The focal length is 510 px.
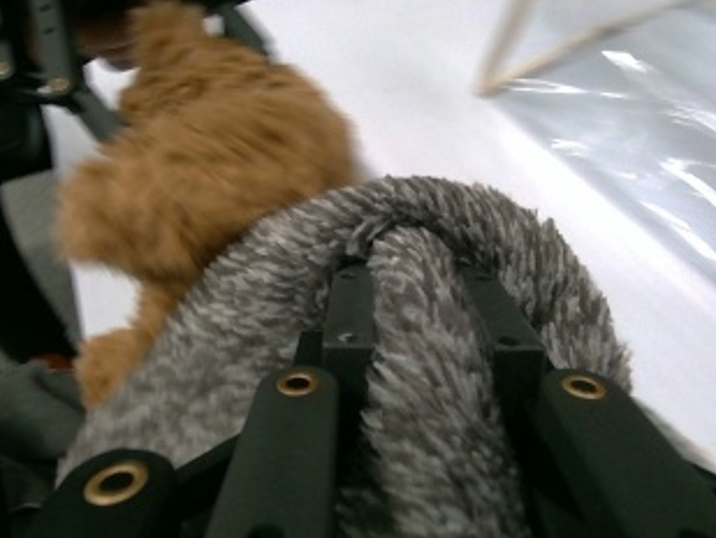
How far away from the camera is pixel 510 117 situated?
1.120 ft

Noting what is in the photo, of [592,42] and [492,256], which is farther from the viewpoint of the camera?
[592,42]

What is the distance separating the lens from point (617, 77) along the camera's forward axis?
34.7 cm

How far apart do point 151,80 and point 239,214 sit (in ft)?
0.30

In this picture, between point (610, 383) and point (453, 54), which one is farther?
point (453, 54)

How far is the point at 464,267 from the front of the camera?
4.12 inches

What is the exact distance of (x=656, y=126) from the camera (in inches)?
12.29

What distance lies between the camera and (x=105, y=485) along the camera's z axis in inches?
2.23

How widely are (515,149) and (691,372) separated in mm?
167

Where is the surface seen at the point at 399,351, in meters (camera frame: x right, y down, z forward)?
(0.006, 0.013, 0.077)

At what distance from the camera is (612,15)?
1.287 ft

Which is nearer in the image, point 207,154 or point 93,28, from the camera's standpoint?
point 207,154

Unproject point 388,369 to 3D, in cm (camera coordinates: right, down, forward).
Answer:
(0.4, 1.5, 7.5)

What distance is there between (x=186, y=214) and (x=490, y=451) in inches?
5.00

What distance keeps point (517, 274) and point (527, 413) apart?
0.04 meters

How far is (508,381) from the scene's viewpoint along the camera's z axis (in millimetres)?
74

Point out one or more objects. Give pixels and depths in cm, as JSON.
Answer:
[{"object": "grey fuzzy cloth", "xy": [253, 337], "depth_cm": 9.6}]

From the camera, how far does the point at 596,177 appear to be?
296 mm
